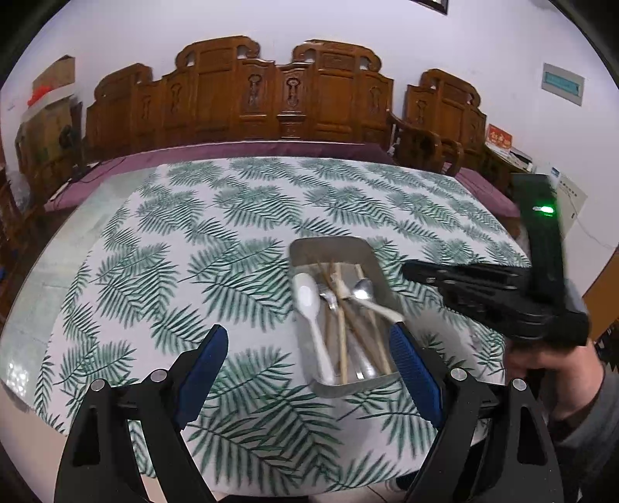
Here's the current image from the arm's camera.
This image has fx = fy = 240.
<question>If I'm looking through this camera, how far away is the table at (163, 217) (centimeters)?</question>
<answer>44.7 centimeters</answer>
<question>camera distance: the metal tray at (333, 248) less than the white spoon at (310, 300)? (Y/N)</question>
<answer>N</answer>
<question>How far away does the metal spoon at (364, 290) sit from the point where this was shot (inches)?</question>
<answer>12.8 inches</answer>
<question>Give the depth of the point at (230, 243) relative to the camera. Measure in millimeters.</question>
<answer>400 millimeters</answer>
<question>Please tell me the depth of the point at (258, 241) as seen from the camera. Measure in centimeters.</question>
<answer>41.2 centimeters</answer>
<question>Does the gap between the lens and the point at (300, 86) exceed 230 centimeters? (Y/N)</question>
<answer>N</answer>
